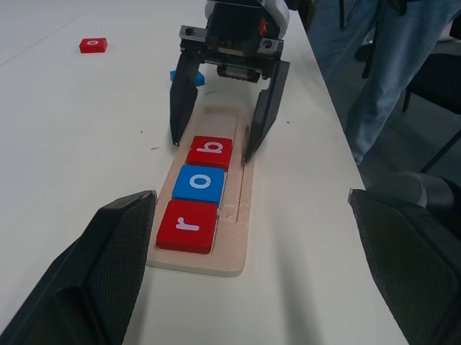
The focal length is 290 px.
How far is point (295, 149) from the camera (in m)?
0.24
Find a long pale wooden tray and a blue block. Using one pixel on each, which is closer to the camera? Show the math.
Long pale wooden tray: at (223, 122), depth ≈ 26.1 cm
Blue block: at (199, 183), depth ≈ 19.1 cm
Comparison: 19.1 < 26.1
Closer to the camera: blue block
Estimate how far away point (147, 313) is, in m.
0.14
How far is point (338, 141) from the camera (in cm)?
25.2
